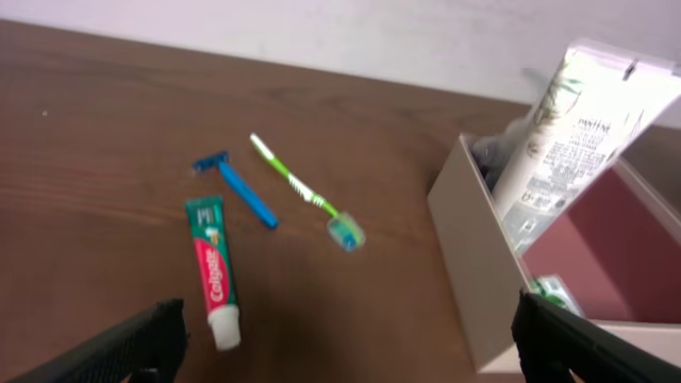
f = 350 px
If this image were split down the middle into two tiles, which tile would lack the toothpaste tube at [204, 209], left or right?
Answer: right
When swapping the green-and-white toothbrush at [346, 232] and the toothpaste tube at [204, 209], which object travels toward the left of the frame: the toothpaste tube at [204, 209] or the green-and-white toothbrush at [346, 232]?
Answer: the green-and-white toothbrush
